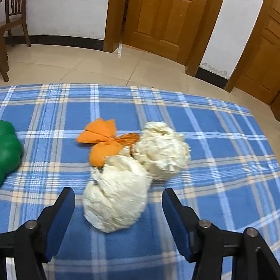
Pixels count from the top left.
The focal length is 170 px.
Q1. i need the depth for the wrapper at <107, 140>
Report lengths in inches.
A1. I'd say 7.3in.

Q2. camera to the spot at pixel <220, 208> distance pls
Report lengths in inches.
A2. It's about 7.0in away.

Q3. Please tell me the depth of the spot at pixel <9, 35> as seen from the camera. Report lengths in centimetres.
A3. Depth: 140.6cm.

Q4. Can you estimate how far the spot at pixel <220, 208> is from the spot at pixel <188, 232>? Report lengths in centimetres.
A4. Straight line: 13.5cm.

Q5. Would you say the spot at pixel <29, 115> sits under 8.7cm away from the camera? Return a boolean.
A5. False

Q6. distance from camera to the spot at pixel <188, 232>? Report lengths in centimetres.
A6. It's 7.2cm away.

